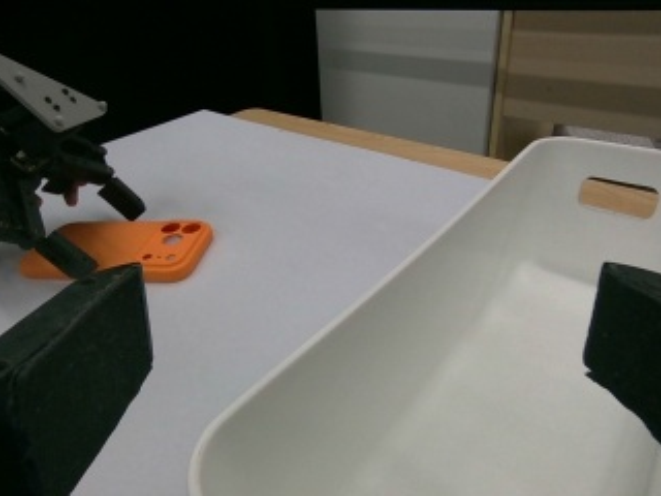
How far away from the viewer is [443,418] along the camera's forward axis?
0.730ft

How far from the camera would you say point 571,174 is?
0.28 m

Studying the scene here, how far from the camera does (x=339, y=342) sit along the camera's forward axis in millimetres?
158

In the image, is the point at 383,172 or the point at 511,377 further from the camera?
the point at 383,172

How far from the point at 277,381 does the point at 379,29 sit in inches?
66.86

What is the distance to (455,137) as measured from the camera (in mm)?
1621

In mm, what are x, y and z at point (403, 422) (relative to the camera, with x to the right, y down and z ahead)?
(36, 86, 220)

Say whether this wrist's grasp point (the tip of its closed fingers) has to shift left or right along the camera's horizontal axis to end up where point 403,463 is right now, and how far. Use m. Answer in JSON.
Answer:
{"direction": "right", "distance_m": 0.026}

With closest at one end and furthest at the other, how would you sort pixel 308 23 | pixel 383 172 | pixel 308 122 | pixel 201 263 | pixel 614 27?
pixel 201 263 < pixel 383 172 < pixel 308 122 < pixel 614 27 < pixel 308 23

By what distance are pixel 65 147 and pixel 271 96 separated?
1.36m

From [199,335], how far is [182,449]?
82mm

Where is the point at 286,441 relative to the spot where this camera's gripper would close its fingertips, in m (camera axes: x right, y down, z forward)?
(-0.022, 0.058, 0.038)

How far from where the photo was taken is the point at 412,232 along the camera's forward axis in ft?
1.23

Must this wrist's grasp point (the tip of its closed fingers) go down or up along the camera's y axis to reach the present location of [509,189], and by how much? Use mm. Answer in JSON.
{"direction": "up", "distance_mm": 39}

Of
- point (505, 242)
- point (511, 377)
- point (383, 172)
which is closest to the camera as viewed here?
point (511, 377)

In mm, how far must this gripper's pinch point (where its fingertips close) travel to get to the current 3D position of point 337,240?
260

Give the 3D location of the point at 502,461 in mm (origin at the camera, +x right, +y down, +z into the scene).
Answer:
(78, 96, 202)

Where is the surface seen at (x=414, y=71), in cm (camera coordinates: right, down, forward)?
(29.8, -62.9, 159.8)

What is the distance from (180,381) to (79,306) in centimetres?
20.6

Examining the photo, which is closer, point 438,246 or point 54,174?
point 438,246

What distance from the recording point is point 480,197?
0.726 ft

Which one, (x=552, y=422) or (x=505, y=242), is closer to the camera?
(x=552, y=422)

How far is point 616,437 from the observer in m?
0.21

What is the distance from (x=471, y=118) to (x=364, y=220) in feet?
4.28

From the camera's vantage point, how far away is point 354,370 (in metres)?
0.17

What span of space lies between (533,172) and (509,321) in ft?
0.30

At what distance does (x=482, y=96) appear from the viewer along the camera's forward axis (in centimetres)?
148.0
